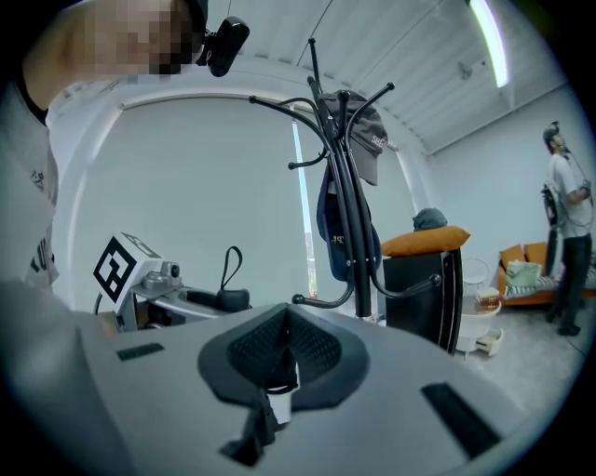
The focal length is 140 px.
Give me the range from the camera to the spot at column 391, row 233.
123.3 cm

Give me the range from the camera to the cap near column 368, row 136.
26.4 cm

Give me the range from the camera to the spot at column 196, row 284.
61.8 cm

